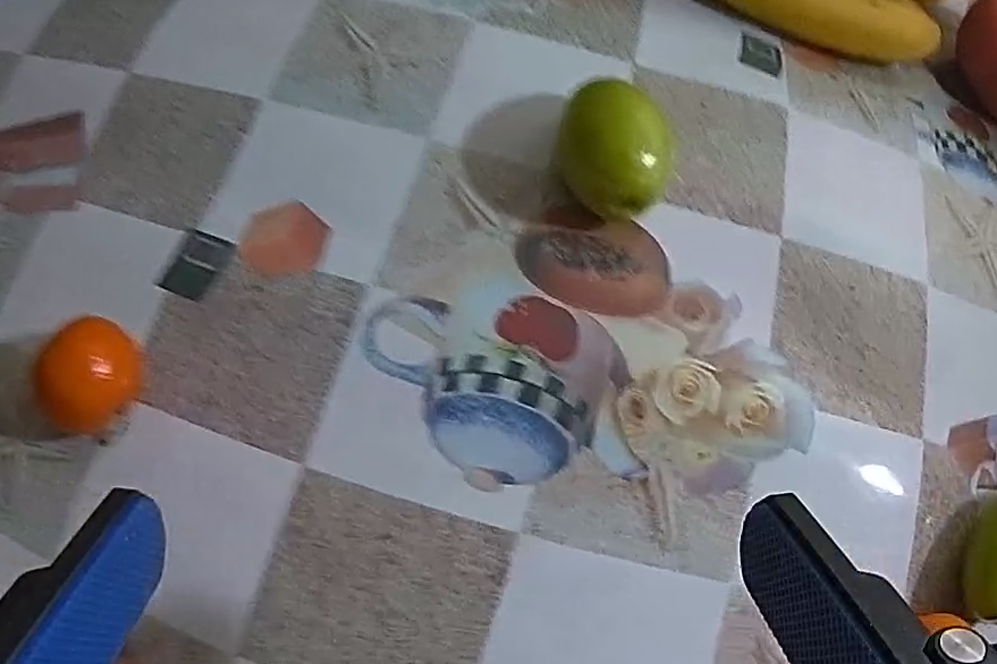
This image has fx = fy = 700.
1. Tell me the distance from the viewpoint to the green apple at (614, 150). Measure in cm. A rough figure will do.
Depth: 21 cm.
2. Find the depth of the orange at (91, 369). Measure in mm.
Approximately 183 mm.
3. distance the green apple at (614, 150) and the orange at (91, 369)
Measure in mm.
Roughly 172 mm in a straight line.
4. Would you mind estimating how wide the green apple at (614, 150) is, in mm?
About 43 mm across.
